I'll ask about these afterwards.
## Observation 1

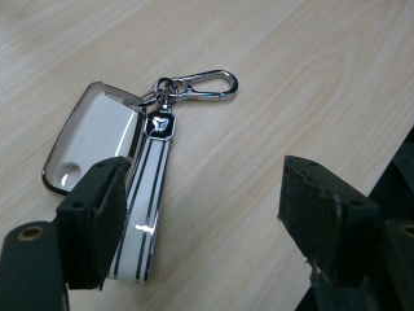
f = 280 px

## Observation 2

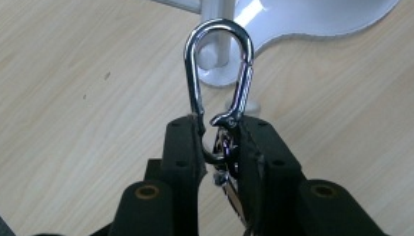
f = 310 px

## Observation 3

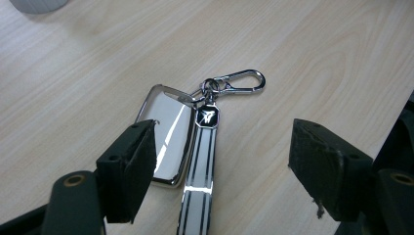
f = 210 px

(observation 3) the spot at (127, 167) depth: 0.07 m
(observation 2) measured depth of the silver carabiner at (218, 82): 0.30 m
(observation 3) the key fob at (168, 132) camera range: 0.14 m
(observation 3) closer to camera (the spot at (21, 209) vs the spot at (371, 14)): the spot at (21, 209)
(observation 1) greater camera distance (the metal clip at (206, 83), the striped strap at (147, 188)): the metal clip
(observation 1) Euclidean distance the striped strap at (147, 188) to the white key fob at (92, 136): 0.04 m
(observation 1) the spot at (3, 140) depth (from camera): 0.14 m
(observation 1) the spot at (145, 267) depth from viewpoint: 0.12 m
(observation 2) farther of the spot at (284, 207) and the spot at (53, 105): the spot at (53, 105)
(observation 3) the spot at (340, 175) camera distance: 0.07 m
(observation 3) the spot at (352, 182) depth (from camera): 0.07 m
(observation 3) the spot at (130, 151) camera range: 0.07 m
